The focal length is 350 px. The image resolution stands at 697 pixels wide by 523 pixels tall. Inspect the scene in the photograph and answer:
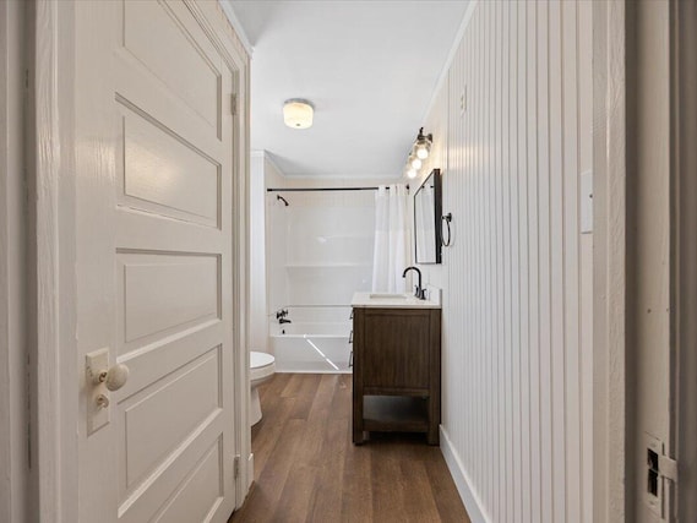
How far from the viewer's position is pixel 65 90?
65cm

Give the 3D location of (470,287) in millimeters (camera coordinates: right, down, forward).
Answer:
(576, 120, 1625)

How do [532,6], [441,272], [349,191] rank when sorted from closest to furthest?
[532,6], [441,272], [349,191]

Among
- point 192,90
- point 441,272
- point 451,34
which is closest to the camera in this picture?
point 192,90

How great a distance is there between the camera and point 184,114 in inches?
46.3

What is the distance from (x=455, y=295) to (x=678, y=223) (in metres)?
1.59

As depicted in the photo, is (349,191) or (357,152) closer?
(357,152)

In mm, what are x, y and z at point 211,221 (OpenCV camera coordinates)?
(-551, -163, 1407)

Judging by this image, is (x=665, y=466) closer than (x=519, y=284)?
Yes

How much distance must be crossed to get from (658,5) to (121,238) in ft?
3.46

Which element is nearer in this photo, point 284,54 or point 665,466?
point 665,466

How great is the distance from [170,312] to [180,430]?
40 centimetres

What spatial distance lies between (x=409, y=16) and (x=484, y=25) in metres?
0.41

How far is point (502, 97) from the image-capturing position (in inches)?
48.0

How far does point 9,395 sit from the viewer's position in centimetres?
52

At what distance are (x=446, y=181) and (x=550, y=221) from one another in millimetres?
1263

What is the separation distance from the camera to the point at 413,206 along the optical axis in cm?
365

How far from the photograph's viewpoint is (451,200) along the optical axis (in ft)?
6.58

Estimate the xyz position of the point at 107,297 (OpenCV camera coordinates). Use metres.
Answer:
(-0.55, 0.08, 0.80)

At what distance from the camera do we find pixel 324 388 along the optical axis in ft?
10.6

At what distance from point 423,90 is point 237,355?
2.03 meters

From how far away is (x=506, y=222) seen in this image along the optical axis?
1.20 meters

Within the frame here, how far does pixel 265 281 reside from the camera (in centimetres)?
379
